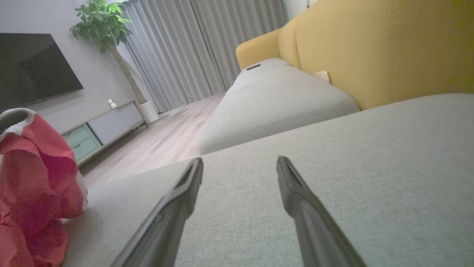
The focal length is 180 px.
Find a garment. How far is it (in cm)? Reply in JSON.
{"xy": [33, 177], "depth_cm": 21.7}
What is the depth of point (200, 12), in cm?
315.3
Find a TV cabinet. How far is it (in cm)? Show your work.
Location: (107, 124)
Edge pixels: (96, 116), (111, 143)
Size in the image = sqrt((111 - 96)**2 + (143 - 116)**2) = 31 px
Real size ~ 37.0 cm
Distance from the camera = focal length * real size / size in the image = 180 * 37.0 / 31 = 214.8 cm
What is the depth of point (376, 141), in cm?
26.6
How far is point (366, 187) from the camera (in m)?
0.202
